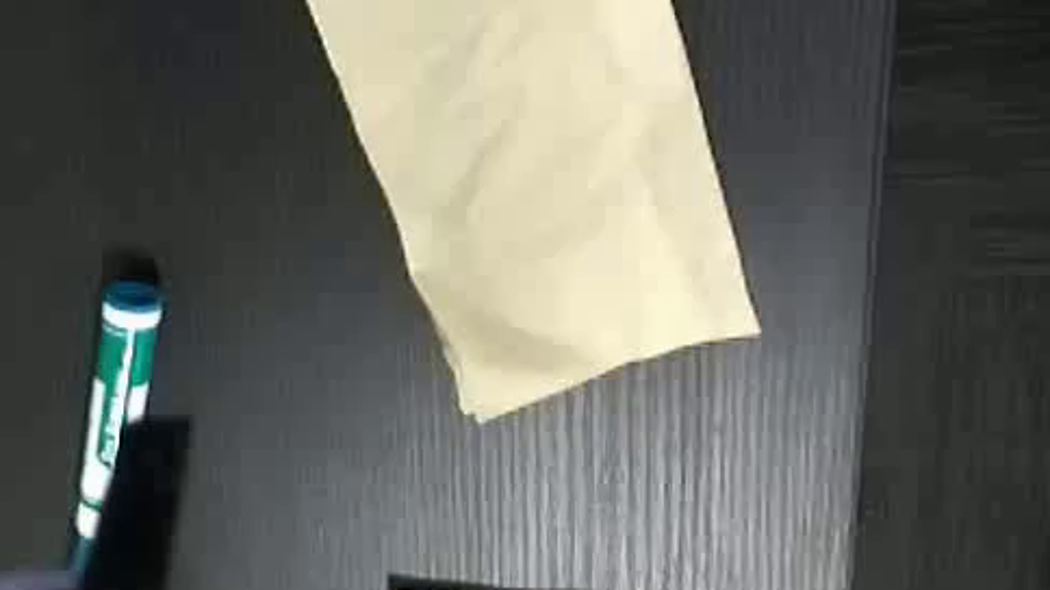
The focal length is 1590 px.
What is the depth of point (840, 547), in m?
0.582
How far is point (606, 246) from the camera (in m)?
0.538
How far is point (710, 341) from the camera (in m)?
0.550
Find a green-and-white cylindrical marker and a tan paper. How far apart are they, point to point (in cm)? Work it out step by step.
Green-and-white cylindrical marker: pixel (131, 306), depth ~ 54.9 cm
Tan paper: pixel (497, 18), depth ~ 50.9 cm
Offset in the image plane ~ 15.3 cm
Depth offset = 54.9 - 50.9 = 4.0 cm
Total distance = sqrt(offset in the image plane**2 + depth offset**2) = sqrt(15.3**2 + 4.0**2) = 15.8 cm
